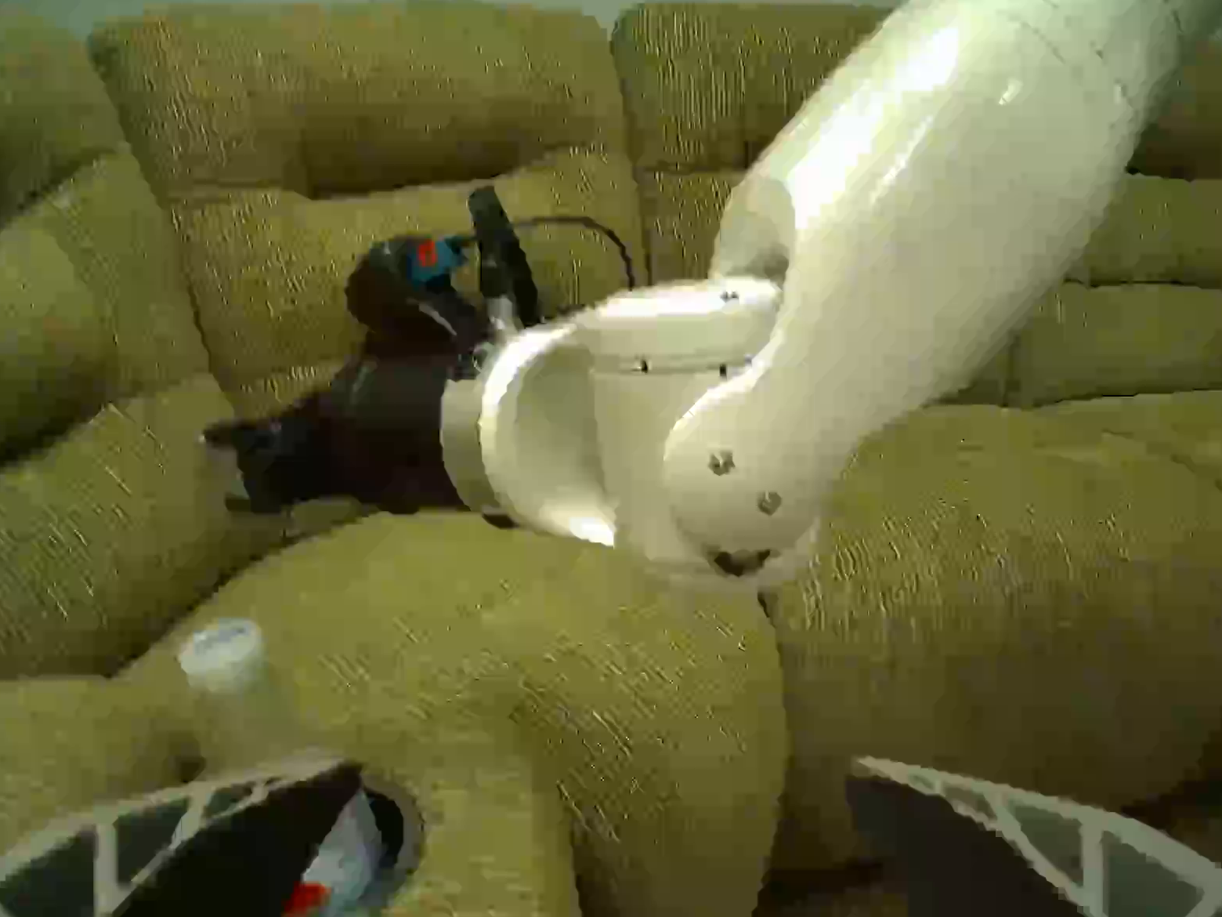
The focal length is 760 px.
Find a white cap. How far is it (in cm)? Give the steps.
Location: (220, 656)
Edges: (186, 676), (262, 638)
Size in the image = √((262 − 186)² + (676 − 638)²) = 85 px
Real size ≈ 3.3 cm
Depth = focal length × real size / size in the image = 760 × 3.3 / 85 = 29.5 cm
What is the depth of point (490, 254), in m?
0.283
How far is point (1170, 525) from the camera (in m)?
0.772
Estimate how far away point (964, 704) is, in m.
0.754
